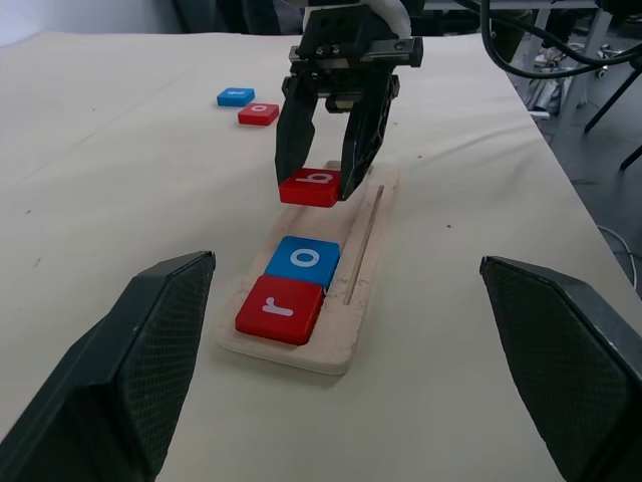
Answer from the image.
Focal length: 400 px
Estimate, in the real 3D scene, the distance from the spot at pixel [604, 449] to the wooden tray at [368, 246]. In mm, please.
roughly 142 mm
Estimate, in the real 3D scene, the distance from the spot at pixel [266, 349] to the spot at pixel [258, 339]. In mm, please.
roughly 6 mm
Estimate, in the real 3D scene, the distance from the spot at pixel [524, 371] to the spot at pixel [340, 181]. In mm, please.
roughly 143 mm
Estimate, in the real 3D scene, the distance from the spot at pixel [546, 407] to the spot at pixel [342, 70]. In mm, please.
roughly 193 mm
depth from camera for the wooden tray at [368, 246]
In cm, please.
roughly 19.8 cm
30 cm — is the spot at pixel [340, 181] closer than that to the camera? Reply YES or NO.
YES
